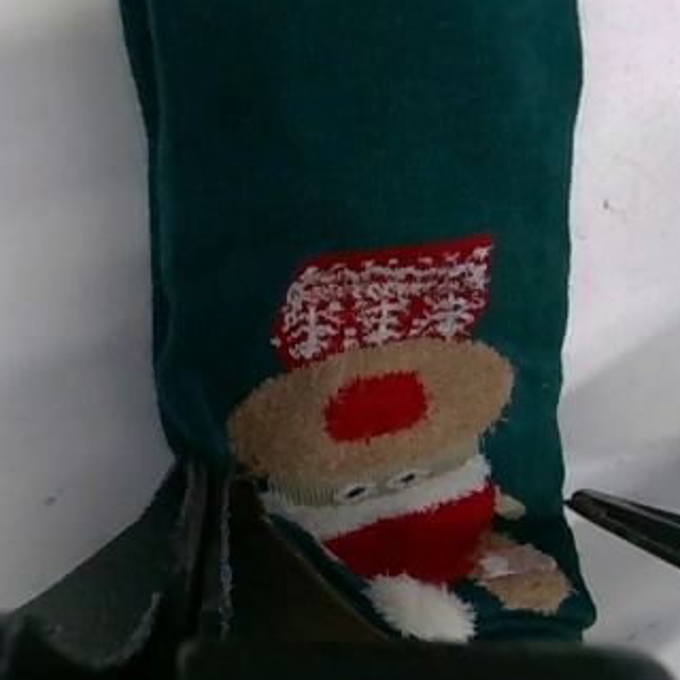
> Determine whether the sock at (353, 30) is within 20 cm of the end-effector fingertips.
Yes
